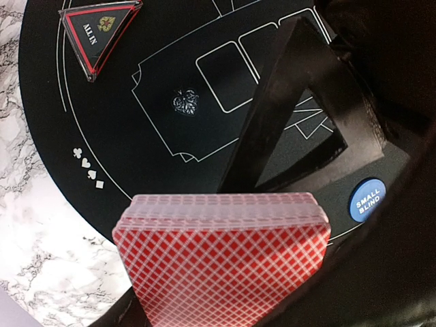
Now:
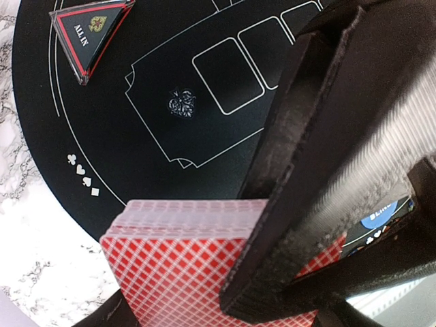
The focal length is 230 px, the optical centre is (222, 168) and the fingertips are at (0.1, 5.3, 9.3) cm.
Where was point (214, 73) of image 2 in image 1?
[216, 74]
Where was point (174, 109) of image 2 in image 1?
[178, 106]
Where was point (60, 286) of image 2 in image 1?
[61, 279]
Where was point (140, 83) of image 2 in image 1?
[146, 81]
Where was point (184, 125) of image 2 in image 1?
[187, 121]
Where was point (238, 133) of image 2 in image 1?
[236, 130]
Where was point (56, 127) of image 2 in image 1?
[63, 121]
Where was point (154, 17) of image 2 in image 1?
[161, 19]
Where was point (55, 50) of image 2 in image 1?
[63, 47]
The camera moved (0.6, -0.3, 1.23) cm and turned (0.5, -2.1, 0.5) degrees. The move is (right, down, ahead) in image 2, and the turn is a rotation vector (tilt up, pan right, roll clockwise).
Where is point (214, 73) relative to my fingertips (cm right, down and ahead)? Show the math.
Same point in image 1: (216, 74)
Lens distortion: small
With the camera's turn undone = (216, 74) rotated by (-0.5, 2.1, -0.5) degrees = (224, 76)
Shift in x = 224 - 214 = 10 px
Pixels from centre = 224 - 222 = 2 px
Depth = (focal length · move right - pixels from centre · move ahead) / shift = (230 · 0.6 - 2 · 1.23) / 10 = (138 - 2.46) / 10 = 135.54 / 10 = 13.6 cm
Right of the camera ≈ -0.5 cm
Down from the camera ≈ -5.9 cm
Offset = (right, down, depth) - fingertips = (-0.5, -5.9, 13.6) - (0.1, 5.3, 9.3) = (-0.6, -11.2, 4.3) cm
Between the fingers? no
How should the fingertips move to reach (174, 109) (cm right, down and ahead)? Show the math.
Same point in image 1: (178, 106)
Lens distortion: small
With the camera's turn undone = (178, 106) rotated by (-0.5, 2.1, -0.5) degrees = (186, 109)
Shift in x = 186 - 174 = 12 px
Pixels from centre = 186 - 222 = -36 px
Depth = (focal length · move right - pixels from centre · move ahead) / shift = (230 · 0.6 - (-36) · 1.23) / 12 = (138 - (-44.28)) / 12 = 182.28 / 12 = 15.2 cm
Right of the camera ≈ -3.3 cm
Down from the camera ≈ -4.0 cm
Offset = (right, down, depth) - fingertips = (-3.3, -4.0, 15.2) - (0.1, 5.3, 9.3) = (-3.4, -9.3, 5.9) cm
Between the fingers? no
